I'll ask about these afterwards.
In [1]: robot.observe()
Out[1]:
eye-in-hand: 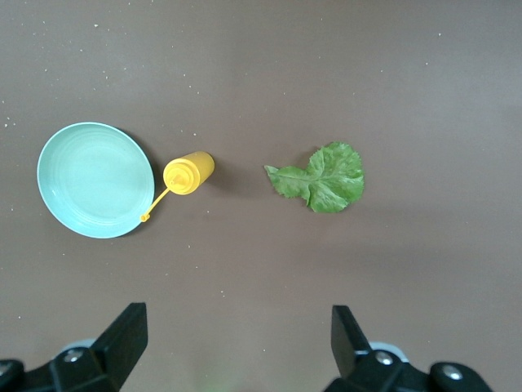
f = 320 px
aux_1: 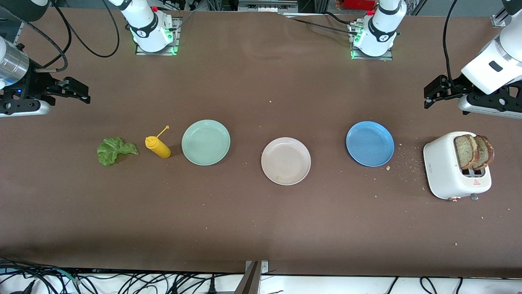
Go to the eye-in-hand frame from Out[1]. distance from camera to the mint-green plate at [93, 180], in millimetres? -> Close to 547 mm.
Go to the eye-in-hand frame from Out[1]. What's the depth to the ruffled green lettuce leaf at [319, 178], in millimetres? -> Close to 536 mm.
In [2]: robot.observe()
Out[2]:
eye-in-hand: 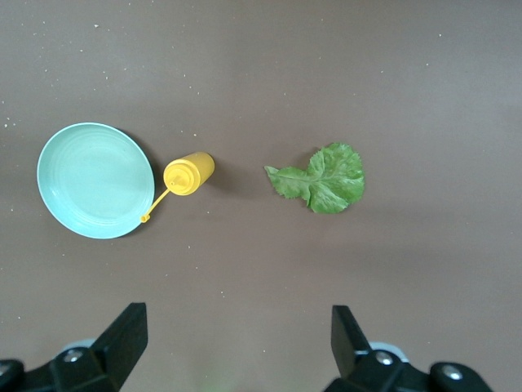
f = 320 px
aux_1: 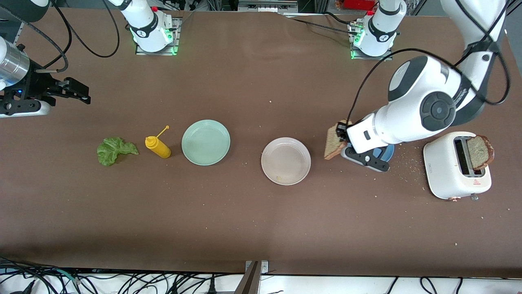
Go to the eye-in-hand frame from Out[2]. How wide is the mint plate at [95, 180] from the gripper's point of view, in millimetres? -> Around 194 mm, I'd say.
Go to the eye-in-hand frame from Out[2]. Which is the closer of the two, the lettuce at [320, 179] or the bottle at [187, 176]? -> The bottle is nearer.
